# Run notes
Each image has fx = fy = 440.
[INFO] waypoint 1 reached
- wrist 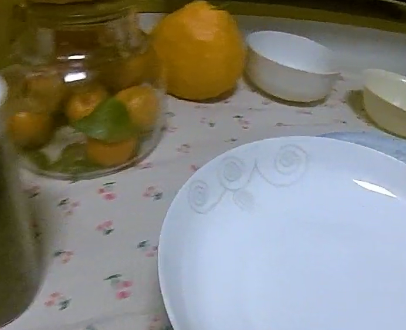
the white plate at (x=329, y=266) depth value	0.192 meters
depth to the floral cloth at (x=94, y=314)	0.225 meters
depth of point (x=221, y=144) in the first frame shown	0.374 meters
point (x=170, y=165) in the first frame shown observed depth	0.336 meters
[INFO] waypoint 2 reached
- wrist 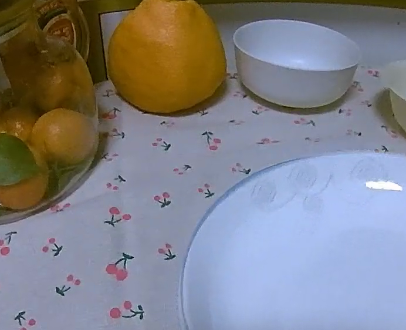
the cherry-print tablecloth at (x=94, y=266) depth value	0.230 meters
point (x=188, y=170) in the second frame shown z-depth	0.296 meters
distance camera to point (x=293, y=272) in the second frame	0.195 meters
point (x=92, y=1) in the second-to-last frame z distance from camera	0.263 meters
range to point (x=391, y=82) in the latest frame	0.344 meters
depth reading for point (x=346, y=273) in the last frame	0.197 meters
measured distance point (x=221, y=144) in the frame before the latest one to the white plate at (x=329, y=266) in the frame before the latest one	0.197 meters
